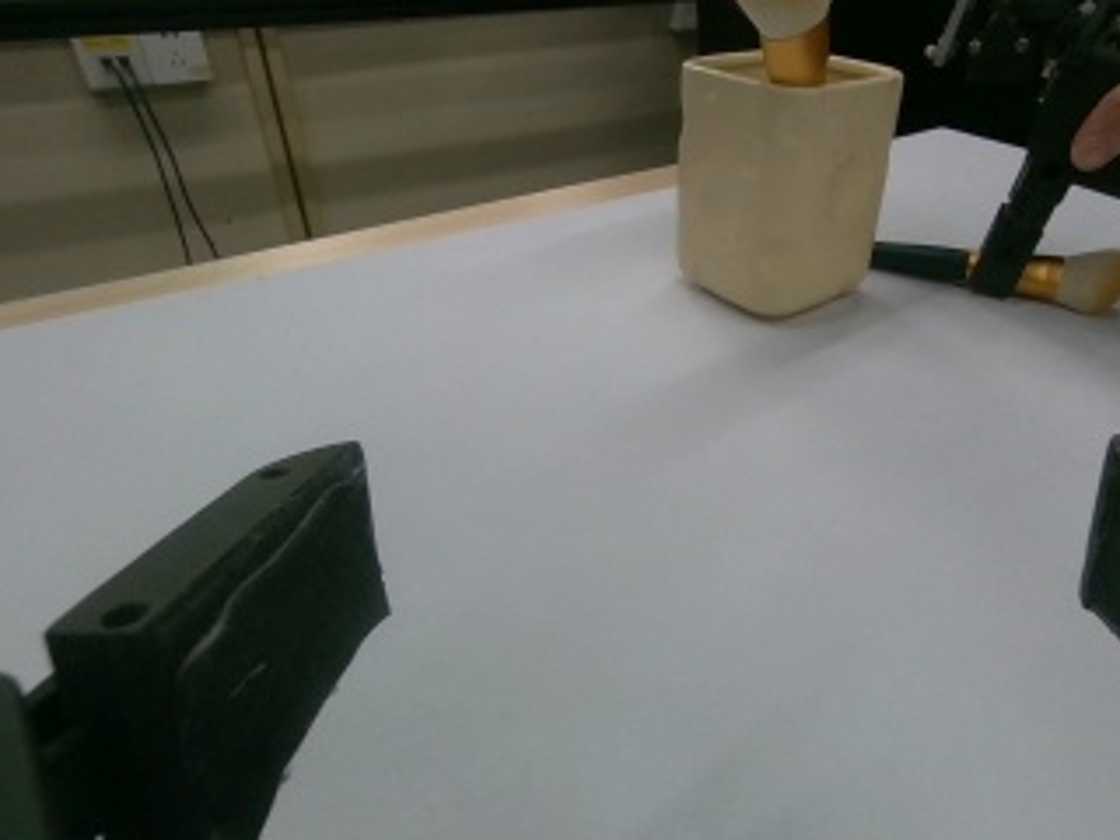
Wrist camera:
Q1. How far should the gold ferrule at (796, 57) move left/right, up/down and forward/back, in the camera's frame, to reach where the cream ceramic cup at (785, 148) is? In cm, please. Count left and up and forward as positive.
A1. [0.1, -2.9, 2.0]

Q2. Is the cream ceramic cup wider than 5 cm across? Reply YES or NO.
A2. YES

